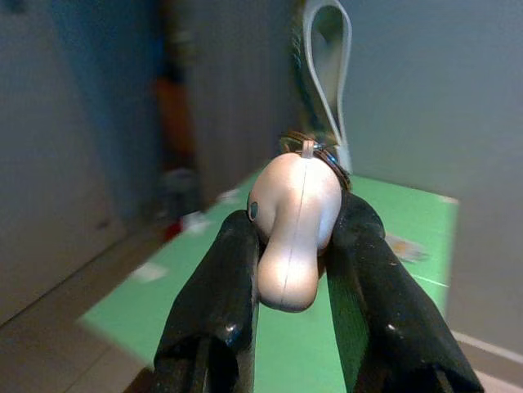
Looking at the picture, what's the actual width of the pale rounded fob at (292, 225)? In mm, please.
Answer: Approximately 18 mm.
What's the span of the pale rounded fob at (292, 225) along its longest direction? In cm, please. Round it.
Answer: Looks like 4 cm.
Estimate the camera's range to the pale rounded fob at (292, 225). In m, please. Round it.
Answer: I'd say 0.08 m.
